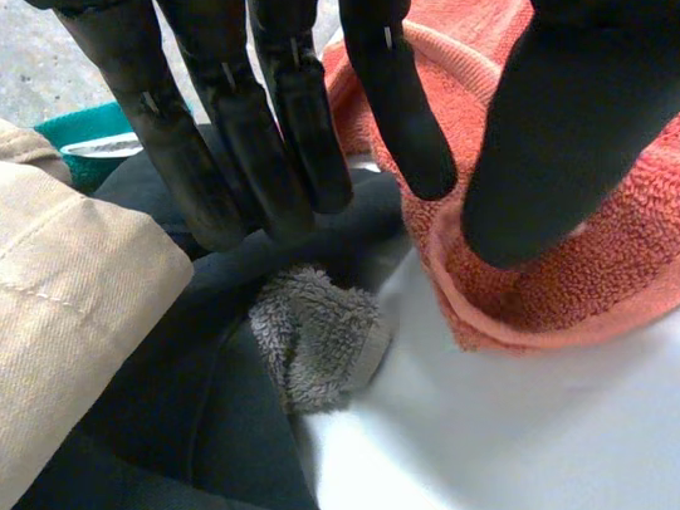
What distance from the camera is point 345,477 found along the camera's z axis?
15.7cm

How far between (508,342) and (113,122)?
22.3 centimetres

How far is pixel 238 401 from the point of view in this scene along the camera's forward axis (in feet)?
0.51

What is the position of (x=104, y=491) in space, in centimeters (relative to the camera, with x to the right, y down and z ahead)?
(-5.8, 5.9, 12.4)

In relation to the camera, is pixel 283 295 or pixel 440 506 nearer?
pixel 440 506

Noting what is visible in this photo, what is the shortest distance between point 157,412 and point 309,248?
7.6 centimetres

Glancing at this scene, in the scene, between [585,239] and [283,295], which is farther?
[283,295]

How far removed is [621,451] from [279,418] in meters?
0.10

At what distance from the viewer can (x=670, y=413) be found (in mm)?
113

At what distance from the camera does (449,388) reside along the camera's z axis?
0.15m

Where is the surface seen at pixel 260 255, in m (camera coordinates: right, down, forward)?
(-0.029, 0.000, 0.181)

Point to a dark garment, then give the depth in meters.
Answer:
(210, 391), 0.158 meters

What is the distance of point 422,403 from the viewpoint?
6.01 inches

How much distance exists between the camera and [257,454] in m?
0.15

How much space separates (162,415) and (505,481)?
10.0 centimetres

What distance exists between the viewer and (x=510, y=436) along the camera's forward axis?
13.2 cm

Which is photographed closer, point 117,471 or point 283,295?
point 117,471

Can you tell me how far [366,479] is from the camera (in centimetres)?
15.3
